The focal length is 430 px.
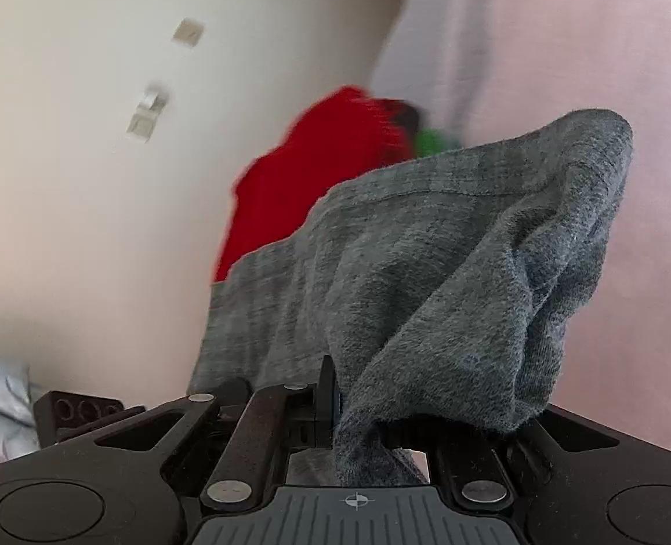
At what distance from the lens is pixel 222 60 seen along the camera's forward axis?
131.2 cm

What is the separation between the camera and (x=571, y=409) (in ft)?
1.006

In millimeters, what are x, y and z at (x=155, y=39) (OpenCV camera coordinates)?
(-606, -761, 1199)

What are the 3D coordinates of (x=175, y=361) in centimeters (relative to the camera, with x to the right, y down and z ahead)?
(-56.1, 31.1, 143.0)

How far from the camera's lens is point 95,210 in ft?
4.036

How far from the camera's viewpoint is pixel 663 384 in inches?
9.55

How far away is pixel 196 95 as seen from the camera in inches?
51.21

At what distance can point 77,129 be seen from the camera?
1154 millimetres

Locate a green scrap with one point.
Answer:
(432, 143)

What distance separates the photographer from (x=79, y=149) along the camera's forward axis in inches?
46.08

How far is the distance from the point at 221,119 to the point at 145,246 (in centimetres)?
48.5

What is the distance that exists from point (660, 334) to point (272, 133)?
4.486 ft

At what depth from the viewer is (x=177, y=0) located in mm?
1196

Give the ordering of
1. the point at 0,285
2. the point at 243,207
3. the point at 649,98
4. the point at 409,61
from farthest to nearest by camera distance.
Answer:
1. the point at 0,285
2. the point at 409,61
3. the point at 243,207
4. the point at 649,98

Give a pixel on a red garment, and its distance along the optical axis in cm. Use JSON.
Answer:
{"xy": [311, 174], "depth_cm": 42.3}

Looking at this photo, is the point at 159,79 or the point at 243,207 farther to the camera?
the point at 159,79

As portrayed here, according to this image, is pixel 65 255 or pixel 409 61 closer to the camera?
pixel 409 61

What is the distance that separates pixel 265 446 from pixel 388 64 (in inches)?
31.12

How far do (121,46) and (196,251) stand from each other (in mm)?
747
